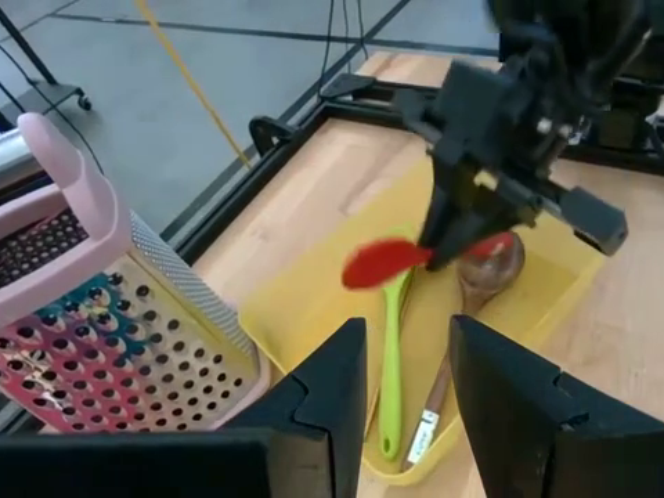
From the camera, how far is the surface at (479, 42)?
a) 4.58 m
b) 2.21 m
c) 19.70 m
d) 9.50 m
b

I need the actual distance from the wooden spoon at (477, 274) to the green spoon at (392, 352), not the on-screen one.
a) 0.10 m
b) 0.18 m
a

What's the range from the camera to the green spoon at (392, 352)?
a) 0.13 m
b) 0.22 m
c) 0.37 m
c

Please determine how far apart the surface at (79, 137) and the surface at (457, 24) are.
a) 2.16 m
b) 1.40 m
a

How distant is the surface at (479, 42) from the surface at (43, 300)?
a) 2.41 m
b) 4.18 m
a

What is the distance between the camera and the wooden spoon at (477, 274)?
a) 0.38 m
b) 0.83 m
a

